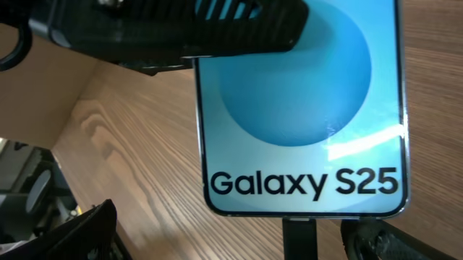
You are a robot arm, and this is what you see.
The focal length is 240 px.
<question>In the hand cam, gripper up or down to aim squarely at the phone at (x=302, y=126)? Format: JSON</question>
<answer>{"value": "up"}</answer>
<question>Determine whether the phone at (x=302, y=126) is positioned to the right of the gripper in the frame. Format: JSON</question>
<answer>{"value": true}</answer>
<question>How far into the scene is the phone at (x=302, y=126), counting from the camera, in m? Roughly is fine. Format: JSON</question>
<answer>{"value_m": 0.08}</answer>
